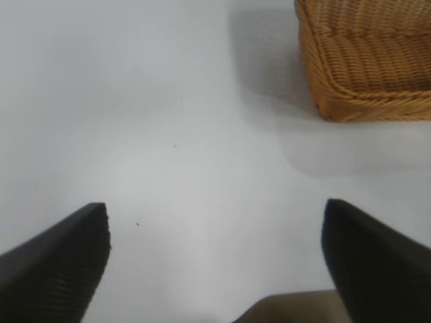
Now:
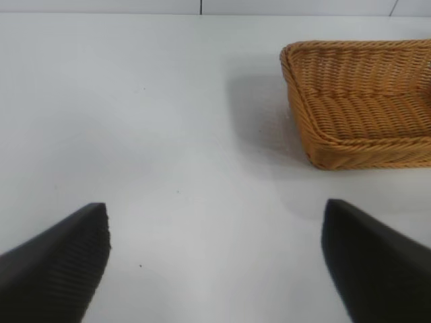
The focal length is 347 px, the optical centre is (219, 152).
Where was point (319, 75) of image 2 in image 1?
[335, 10]
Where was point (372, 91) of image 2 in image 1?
[393, 31]
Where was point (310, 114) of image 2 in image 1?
[323, 62]
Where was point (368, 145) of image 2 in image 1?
[386, 99]
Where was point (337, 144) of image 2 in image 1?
[351, 98]
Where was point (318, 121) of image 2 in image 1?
[330, 66]
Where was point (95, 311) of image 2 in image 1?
hidden
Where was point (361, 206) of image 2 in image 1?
[370, 161]
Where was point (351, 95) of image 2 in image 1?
[369, 35]
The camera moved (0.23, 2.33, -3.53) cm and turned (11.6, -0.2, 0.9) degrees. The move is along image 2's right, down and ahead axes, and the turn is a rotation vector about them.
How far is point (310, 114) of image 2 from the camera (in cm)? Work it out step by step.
Same point in image 1: (323, 62)
Lens distortion: small
With the camera's turn undone = (323, 62) rotated by (-11.6, 0.2, -0.9) degrees = (320, 133)
Shift in y = 133 - 114 = 19 px
Pixels from centre = 133 - 152 = -19 px
Depth = (focal length * move down - pixels from centre * move ahead) / shift = (347 * 2.33 - (-19) * (-3.53)) / 19 = (808.51 - 67.07) / 19 = 741.44 / 19 = 39.0 cm
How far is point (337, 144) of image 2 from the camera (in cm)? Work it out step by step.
Same point in image 1: (351, 98)
Lens distortion: small
With the camera's turn undone = (351, 98) rotated by (-11.6, 0.2, -0.9) degrees = (351, 167)
Shift in y = 167 - 144 = 23 px
Pixels from centre = 167 - 152 = 15 px
Depth = (focal length * move down - pixels from centre * move ahead) / shift = (347 * 2.33 - 15 * (-3.53)) / 23 = (808.51 - (-52.95)) / 23 = 861.46 / 23 = 37.5 cm
